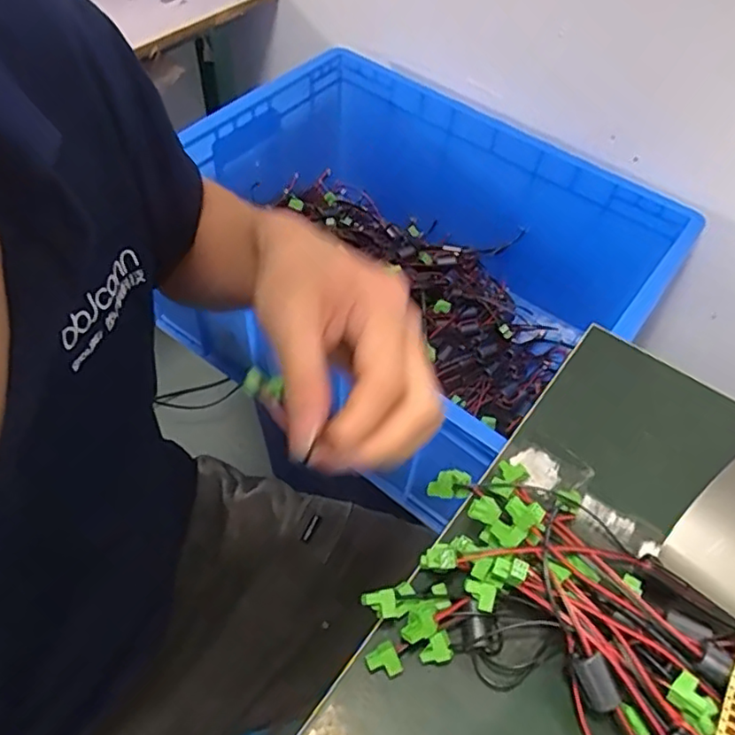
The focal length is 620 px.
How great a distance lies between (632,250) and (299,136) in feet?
1.545

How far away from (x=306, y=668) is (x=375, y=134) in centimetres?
68.1

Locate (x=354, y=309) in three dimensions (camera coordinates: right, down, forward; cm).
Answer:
(-0.6, -2.7, 28.9)

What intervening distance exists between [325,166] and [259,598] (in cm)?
63.3

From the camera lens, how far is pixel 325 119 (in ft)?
2.894

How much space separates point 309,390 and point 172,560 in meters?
0.296

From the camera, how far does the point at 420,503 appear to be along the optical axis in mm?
679

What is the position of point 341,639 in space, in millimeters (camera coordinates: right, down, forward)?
(-23, 240, 543)

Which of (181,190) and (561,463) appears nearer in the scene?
(181,190)

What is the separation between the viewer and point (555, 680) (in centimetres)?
37.2

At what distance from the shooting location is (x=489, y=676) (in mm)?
370

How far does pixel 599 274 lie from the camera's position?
0.786m

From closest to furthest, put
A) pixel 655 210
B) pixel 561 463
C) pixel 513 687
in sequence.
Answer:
pixel 513 687
pixel 561 463
pixel 655 210

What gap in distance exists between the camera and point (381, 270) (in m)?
0.295

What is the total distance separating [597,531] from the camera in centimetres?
42.7

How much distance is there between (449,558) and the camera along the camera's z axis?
1.218 ft

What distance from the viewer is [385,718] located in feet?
1.151

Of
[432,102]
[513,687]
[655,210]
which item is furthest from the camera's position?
[432,102]

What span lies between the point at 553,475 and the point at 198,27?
79.2 centimetres

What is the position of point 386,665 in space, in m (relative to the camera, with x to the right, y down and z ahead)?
(0.011, 0.174, 0.359)

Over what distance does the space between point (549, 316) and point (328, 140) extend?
409mm

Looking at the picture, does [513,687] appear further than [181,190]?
No

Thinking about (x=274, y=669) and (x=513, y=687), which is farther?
(x=274, y=669)
